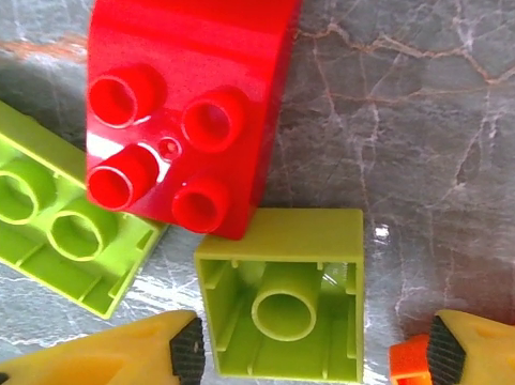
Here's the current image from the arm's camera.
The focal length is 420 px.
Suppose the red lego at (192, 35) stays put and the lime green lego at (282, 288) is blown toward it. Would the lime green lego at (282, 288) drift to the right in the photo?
no
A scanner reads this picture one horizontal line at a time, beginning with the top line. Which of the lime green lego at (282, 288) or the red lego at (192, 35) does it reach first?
the red lego
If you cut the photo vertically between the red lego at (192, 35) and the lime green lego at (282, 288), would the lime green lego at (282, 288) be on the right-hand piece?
yes
